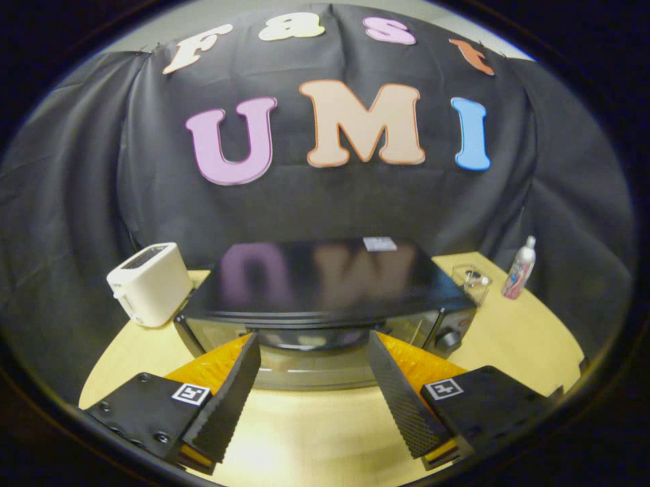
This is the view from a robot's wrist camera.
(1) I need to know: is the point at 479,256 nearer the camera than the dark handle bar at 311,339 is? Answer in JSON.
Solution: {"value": false}
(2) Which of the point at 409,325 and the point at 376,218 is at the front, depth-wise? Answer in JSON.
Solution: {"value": "point at 409,325"}
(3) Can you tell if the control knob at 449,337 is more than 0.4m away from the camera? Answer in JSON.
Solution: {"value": false}
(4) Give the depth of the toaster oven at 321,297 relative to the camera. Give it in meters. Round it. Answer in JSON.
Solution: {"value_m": 0.23}
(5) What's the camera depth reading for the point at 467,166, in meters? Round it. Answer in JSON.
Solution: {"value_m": 0.58}
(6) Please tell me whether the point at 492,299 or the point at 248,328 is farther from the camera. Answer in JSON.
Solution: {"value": "point at 492,299"}
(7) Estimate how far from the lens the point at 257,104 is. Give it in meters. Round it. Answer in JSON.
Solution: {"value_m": 0.49}
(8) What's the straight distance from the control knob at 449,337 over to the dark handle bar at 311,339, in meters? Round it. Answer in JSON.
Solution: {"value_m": 0.16}
